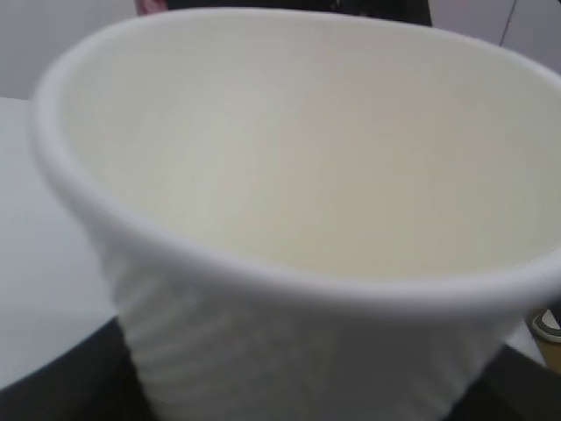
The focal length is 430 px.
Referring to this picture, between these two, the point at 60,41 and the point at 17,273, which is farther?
the point at 60,41

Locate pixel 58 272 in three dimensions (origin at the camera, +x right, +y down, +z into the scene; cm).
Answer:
(-15.8, 5.4, 30.9)

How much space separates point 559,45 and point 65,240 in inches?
42.19

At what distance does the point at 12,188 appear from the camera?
0.39 metres

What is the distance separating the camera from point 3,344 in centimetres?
25.4

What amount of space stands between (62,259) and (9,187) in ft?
0.39

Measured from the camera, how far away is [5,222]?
348 millimetres

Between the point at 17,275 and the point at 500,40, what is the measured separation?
41.30 inches

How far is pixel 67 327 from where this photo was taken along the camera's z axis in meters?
0.27

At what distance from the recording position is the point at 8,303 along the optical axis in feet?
0.92

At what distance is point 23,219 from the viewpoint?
354mm

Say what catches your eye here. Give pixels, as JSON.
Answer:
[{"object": "ribbed wall", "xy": [289, 351]}]

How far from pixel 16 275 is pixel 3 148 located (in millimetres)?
202

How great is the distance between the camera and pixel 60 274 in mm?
308

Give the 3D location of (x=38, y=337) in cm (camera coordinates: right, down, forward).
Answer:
(-14.6, 8.5, 26.2)

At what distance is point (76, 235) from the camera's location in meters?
0.34
